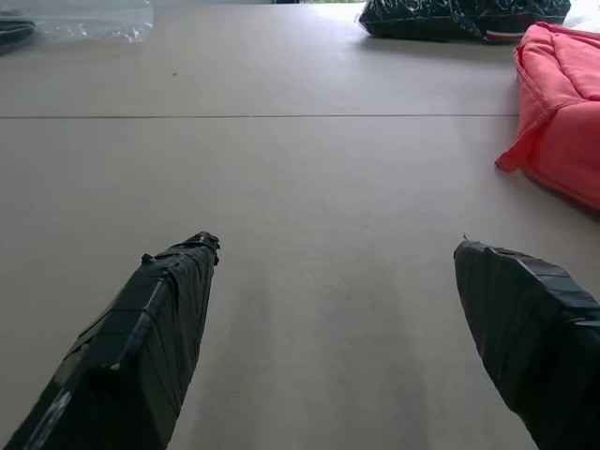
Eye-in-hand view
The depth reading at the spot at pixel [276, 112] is 261 millimeters.
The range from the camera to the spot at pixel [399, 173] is 199 millimeters.
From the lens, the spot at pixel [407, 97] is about 277 millimeters away.
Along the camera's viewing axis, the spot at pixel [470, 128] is 239 millimeters out.
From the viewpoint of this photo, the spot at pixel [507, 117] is 253 millimeters away.
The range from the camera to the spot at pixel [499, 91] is 285 millimeters.
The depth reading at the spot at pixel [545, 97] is 186 millimeters.
